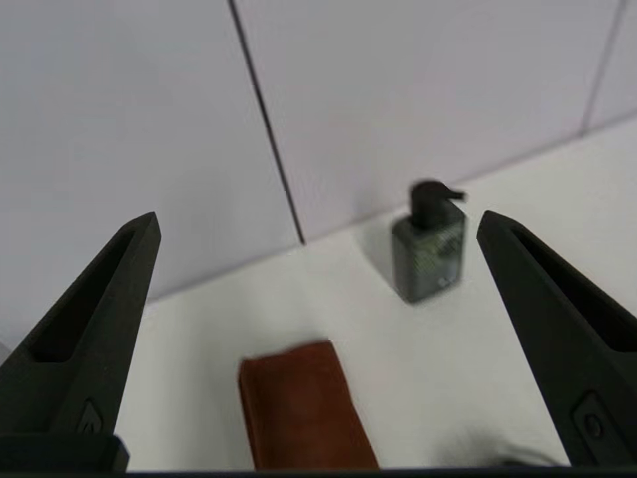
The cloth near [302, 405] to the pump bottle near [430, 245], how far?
185 millimeters.

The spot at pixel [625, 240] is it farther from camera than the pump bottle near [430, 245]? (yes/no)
Yes.

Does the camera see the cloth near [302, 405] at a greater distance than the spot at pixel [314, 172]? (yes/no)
No.

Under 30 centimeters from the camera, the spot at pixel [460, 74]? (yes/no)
No.

